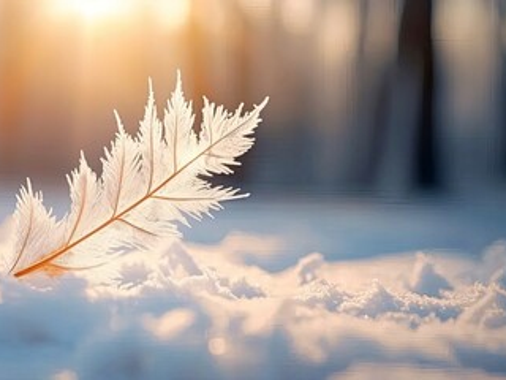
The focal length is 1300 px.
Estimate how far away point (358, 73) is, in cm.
36.5
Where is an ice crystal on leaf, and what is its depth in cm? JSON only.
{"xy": [135, 189], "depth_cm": 33.8}
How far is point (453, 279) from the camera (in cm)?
35.5
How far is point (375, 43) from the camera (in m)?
0.365
